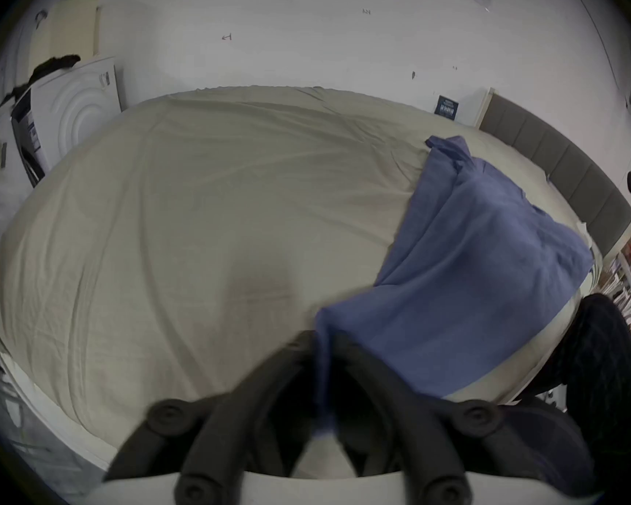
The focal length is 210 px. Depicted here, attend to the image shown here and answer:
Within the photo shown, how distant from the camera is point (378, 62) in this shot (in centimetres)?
73.3

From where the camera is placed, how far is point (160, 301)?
115 mm

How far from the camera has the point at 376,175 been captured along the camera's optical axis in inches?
9.28

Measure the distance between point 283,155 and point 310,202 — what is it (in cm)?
9.6

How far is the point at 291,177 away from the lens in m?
0.210

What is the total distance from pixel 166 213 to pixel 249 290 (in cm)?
11.8

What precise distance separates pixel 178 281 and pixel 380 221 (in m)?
0.177

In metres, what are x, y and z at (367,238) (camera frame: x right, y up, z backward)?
(0.044, 0.012, -0.172)

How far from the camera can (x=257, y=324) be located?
0.120 meters

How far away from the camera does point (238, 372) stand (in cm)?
10.0

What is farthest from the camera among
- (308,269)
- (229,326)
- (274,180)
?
(274,180)

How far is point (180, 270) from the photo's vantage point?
0.433ft

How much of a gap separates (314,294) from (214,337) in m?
0.070

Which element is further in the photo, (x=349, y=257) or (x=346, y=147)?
(x=346, y=147)

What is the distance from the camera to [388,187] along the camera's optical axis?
225mm

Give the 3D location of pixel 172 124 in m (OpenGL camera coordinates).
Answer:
(-0.296, 0.255, -0.303)

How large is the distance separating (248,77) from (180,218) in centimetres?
102.5

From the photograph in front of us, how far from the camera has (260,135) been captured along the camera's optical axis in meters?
0.272

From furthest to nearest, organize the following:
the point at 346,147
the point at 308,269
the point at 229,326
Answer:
the point at 346,147 → the point at 308,269 → the point at 229,326

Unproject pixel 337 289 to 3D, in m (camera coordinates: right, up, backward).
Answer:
(0.015, -0.026, -0.141)

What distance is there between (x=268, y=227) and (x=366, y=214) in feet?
0.301

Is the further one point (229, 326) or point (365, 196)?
point (365, 196)

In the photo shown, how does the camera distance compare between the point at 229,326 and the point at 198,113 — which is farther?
the point at 198,113
